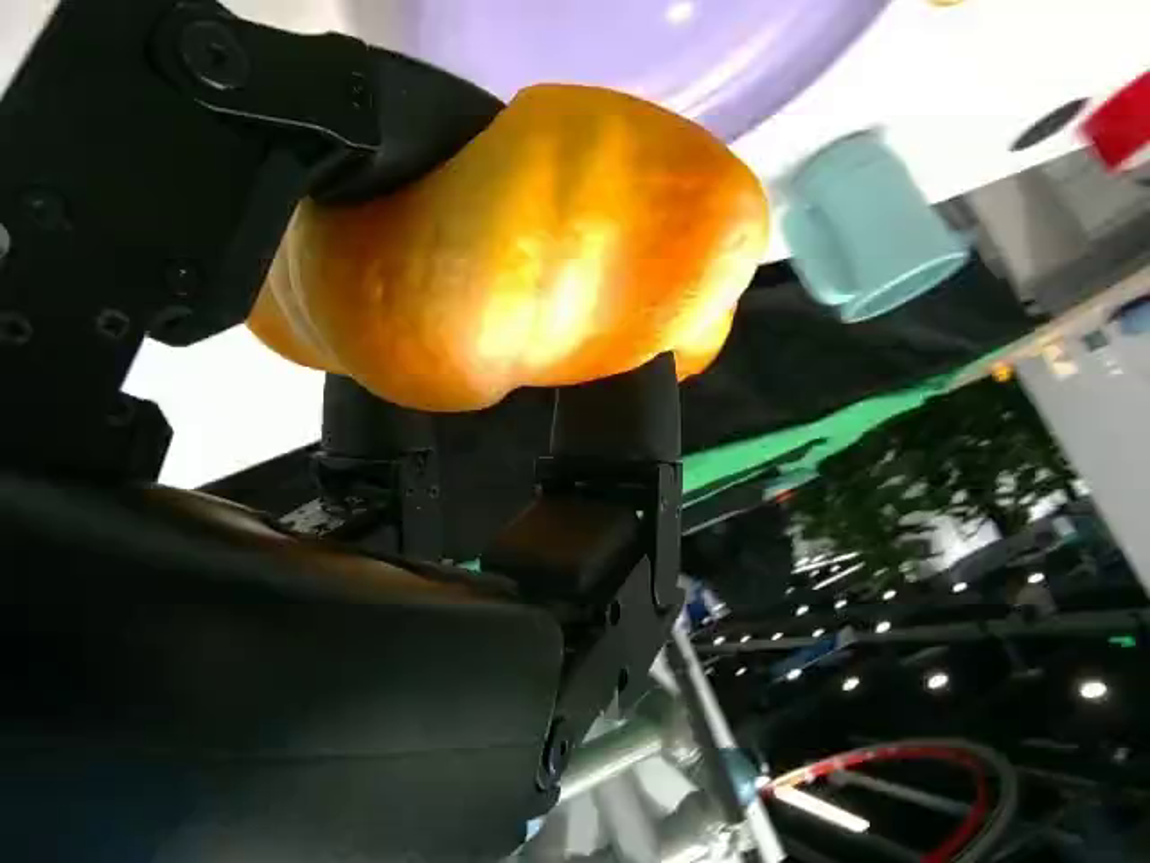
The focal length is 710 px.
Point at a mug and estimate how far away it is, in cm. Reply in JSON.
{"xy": [868, 241], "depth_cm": 40.5}
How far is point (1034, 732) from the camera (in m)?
3.716
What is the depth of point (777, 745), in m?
4.578
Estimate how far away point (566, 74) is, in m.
0.264
